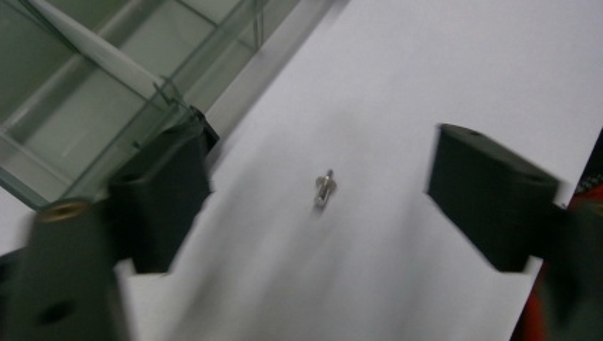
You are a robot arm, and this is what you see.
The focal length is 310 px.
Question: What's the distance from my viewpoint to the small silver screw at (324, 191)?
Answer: about 13.2 cm

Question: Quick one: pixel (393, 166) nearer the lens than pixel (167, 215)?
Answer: no

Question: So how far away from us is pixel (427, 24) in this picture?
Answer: about 15.9 cm

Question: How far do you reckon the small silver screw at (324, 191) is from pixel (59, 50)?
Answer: about 12.8 cm

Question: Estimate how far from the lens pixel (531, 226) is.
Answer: about 7.0 cm

